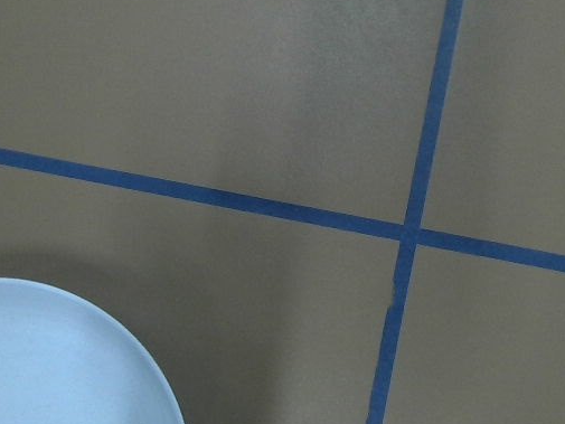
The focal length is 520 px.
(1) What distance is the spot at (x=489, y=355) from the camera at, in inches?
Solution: about 12.0 in
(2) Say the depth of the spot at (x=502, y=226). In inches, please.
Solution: about 12.2 in
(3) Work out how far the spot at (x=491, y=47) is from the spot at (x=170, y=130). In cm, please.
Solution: about 20.3 cm
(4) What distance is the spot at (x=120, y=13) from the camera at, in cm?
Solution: about 32.9 cm
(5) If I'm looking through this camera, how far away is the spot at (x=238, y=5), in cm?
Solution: about 32.6 cm
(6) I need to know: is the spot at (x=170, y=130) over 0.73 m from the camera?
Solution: no
